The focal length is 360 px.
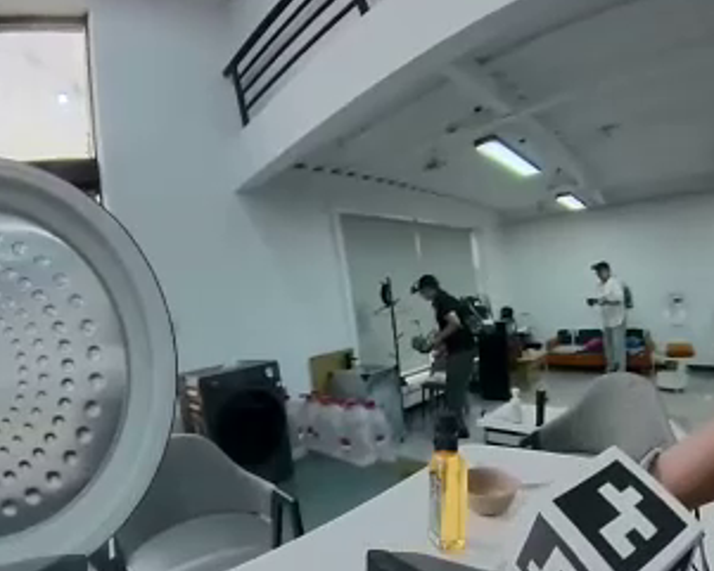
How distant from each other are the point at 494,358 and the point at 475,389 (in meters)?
0.581

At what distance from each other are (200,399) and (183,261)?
5.056 feet

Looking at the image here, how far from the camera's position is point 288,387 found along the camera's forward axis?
361.5cm

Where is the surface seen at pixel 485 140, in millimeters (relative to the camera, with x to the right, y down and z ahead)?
(1165, -1296, 3402)

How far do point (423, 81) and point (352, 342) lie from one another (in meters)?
2.745

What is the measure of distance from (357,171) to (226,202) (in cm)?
182.8

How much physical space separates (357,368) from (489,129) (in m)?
2.785

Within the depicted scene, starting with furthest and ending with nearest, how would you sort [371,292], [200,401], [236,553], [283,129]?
[371,292]
[283,129]
[200,401]
[236,553]

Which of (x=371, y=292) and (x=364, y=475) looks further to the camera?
(x=371, y=292)

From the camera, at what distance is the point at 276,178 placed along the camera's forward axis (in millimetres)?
4021

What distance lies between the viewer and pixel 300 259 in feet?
13.232

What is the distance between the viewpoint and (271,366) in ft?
7.922

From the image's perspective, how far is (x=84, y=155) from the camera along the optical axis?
112.41 inches

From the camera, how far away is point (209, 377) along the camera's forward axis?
82.94 inches

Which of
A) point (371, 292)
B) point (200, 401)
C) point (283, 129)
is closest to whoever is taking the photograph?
point (200, 401)

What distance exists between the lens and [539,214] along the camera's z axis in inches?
254.80

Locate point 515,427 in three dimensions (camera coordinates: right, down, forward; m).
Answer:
(0.812, 0.648, 1.729)

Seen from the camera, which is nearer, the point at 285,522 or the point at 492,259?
the point at 285,522

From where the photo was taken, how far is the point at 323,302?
415.9cm

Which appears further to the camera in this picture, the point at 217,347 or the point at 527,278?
the point at 527,278

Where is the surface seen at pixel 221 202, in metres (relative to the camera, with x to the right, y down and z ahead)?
(-1.285, -0.873, 3.495)

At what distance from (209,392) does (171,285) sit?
134.7 centimetres

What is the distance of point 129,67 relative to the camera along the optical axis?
10.186 ft
